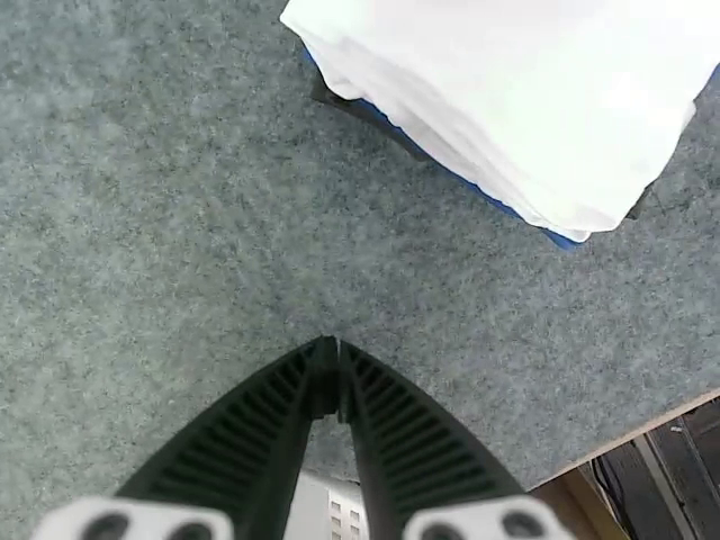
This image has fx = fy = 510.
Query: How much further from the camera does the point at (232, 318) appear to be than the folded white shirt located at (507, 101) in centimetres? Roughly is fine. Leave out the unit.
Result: 8
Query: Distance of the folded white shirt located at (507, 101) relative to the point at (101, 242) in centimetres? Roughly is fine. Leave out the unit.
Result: 19
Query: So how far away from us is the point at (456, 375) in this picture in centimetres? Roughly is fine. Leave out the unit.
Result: 26
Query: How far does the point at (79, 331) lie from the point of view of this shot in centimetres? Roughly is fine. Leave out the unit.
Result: 24
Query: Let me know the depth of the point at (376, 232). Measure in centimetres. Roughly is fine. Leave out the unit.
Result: 24
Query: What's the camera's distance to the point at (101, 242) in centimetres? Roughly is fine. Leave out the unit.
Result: 23
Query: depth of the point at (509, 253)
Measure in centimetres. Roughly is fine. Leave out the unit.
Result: 24
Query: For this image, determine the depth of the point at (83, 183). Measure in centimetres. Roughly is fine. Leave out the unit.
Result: 23
